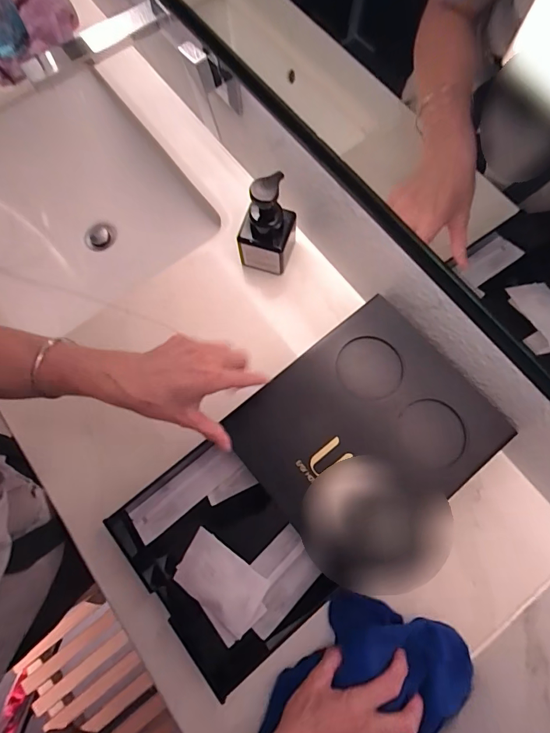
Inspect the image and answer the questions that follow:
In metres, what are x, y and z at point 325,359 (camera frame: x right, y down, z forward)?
(0.061, -0.008, 0.473)

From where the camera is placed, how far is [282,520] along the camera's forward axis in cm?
47.1

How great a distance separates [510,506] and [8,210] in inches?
37.39

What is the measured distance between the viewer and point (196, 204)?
0.689m

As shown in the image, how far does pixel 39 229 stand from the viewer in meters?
0.755

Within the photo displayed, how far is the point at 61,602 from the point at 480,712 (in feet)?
1.949

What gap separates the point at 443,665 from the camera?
41.4 centimetres

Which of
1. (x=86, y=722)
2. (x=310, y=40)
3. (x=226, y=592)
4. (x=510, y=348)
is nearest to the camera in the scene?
(x=510, y=348)

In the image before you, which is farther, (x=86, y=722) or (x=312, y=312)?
(x=86, y=722)

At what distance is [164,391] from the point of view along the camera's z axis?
0.353 metres

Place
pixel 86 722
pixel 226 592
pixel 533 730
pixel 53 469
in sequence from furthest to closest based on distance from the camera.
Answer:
1. pixel 86 722
2. pixel 53 469
3. pixel 226 592
4. pixel 533 730

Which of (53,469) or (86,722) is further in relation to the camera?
(86,722)

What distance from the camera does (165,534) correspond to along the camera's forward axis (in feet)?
1.544

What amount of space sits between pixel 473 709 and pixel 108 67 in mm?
1038

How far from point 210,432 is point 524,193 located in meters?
0.602

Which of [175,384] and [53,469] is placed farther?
[53,469]

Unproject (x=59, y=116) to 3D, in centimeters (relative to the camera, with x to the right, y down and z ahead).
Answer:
(-39.5, -45.7, 72.0)

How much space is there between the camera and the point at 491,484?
508mm

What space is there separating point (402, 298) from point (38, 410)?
497mm

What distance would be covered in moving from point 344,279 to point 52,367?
1.335 ft

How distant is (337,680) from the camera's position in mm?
404

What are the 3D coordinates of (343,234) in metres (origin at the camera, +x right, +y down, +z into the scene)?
(0.091, -0.175, 0.522)

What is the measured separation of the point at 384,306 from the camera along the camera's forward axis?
49.7 cm
